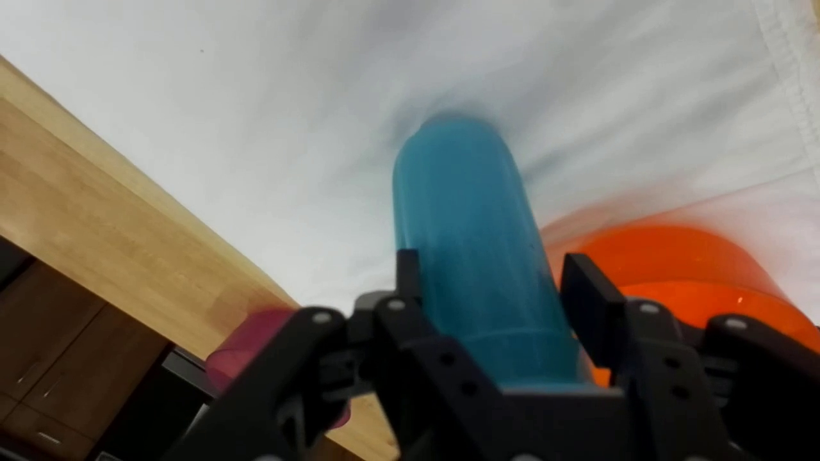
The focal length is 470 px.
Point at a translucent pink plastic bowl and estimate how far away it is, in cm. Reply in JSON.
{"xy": [229, 359], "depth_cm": 35.5}
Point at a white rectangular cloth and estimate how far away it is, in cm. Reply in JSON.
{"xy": [260, 98], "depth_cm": 23.6}
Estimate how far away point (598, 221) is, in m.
0.24
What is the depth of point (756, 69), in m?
0.17
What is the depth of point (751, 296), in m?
0.19
